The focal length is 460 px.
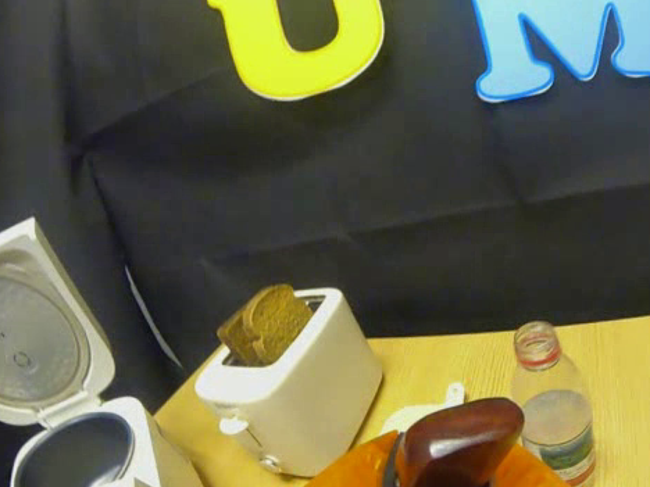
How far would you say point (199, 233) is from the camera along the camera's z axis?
0.895 meters

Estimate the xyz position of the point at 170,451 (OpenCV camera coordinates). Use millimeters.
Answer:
(-185, 254, 428)

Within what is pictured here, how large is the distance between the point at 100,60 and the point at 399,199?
718 millimetres

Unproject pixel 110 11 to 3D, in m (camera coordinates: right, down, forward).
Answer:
(-0.490, -0.532, 0.747)

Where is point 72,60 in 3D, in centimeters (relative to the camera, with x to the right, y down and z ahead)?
(-59.7, -44.6, 81.2)

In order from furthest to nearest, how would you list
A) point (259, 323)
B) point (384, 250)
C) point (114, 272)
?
1. point (114, 272)
2. point (384, 250)
3. point (259, 323)

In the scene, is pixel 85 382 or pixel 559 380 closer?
pixel 559 380

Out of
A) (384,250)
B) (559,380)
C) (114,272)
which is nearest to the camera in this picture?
(559,380)

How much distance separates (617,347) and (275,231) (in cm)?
61.0

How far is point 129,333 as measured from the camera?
0.980 metres

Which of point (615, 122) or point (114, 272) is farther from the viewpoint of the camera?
point (114, 272)

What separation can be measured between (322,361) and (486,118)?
0.443m

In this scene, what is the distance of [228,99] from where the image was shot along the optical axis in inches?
30.02

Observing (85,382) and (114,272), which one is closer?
(85,382)

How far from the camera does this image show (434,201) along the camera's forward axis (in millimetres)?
683

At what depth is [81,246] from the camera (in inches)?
35.71

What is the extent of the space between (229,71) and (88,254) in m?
0.545

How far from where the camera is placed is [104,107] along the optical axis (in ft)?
2.774

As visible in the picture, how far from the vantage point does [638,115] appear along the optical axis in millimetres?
490

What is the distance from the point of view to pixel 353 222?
0.758m

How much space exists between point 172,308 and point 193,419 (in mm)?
382

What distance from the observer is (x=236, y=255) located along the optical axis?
88.7 centimetres

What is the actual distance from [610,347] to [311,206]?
0.538 meters
